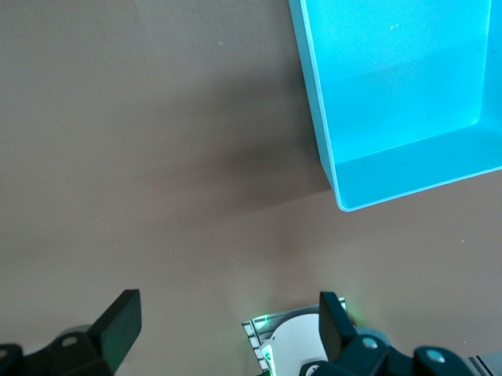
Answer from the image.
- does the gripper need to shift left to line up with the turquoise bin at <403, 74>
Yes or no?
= no
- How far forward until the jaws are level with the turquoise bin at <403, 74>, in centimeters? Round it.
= 23
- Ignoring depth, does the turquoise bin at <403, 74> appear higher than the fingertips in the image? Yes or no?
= yes
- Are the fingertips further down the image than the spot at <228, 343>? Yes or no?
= no
